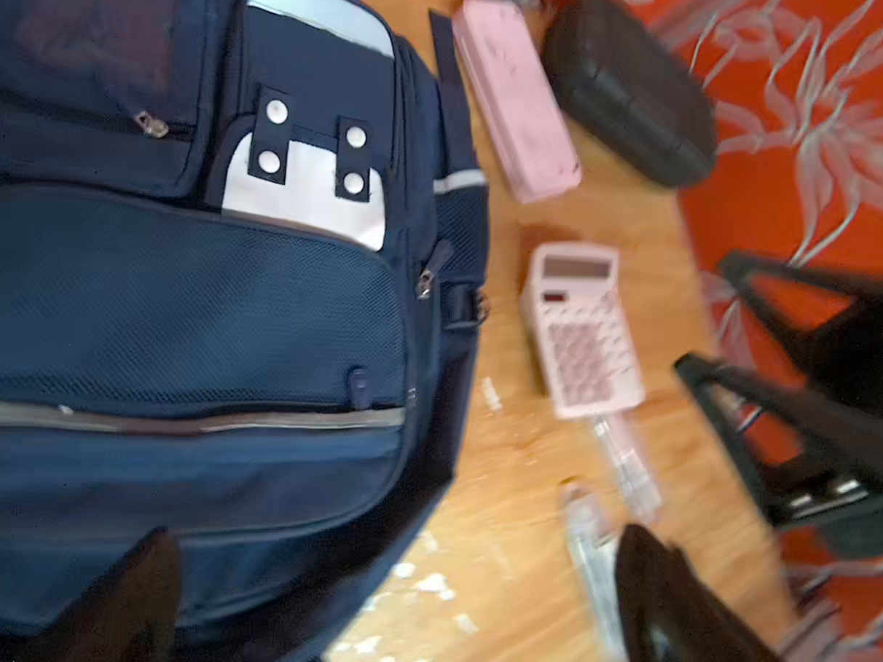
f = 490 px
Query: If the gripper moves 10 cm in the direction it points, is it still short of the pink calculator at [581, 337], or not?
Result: Yes.
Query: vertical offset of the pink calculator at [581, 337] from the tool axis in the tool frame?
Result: Down 16.5 cm.
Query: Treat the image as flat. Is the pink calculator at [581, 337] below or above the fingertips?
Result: Above.
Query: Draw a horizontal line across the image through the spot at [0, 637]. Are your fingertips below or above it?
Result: Above.
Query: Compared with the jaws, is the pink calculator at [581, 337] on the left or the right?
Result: right
